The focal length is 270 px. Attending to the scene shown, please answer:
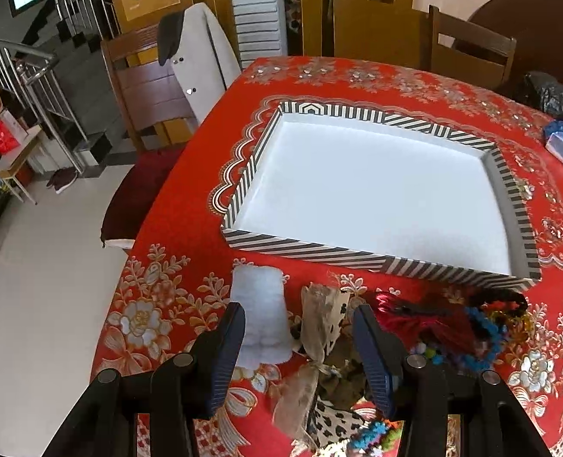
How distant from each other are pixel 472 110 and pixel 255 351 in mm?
583

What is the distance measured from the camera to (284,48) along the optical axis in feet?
3.318

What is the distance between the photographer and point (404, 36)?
719mm

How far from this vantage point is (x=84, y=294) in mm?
1080

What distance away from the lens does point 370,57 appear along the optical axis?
837 mm

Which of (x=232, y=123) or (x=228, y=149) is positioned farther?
(x=232, y=123)

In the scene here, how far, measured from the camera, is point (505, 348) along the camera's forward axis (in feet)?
0.560

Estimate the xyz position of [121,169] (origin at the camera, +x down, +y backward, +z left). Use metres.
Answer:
(-0.436, -1.626, 1.150)

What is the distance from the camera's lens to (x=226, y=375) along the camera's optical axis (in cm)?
8.2

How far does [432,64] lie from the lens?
0.709 meters

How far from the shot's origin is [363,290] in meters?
0.228

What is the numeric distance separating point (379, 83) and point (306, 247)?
0.429 meters

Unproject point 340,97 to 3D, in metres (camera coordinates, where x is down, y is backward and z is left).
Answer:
(-0.232, -0.421, -0.100)

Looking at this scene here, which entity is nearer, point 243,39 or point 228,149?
point 228,149

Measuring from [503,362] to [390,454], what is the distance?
0.462ft

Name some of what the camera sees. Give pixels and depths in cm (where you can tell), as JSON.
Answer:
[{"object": "white roll", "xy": [260, 315], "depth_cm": 18.4}, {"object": "dark bracelet", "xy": [505, 297]}, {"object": "gauzy spotted bow", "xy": [323, 315], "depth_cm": 17.9}]

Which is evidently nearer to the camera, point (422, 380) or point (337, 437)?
point (422, 380)

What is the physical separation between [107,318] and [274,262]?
19.2 centimetres
